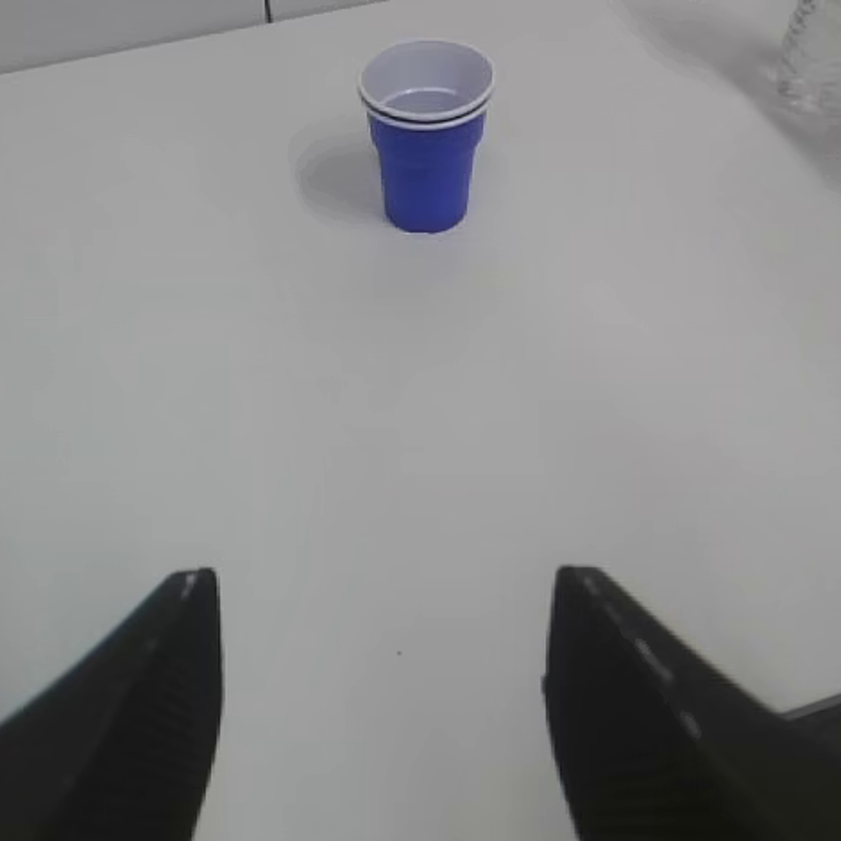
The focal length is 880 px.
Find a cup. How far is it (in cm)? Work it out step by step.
Pixel: (424, 90)
Edge pixels: (426, 40), (426, 231)
Size in the image = 231 - 40 = 191 px
Actual size ≈ 10.5 cm
Depth = focal length × actual size / size in the image = 880 × 10.5 / 191 = 48.4 cm
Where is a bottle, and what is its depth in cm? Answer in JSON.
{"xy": [834, 61], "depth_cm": 55.0}
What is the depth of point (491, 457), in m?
0.417
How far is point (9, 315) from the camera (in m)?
0.491
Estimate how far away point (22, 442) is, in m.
0.436
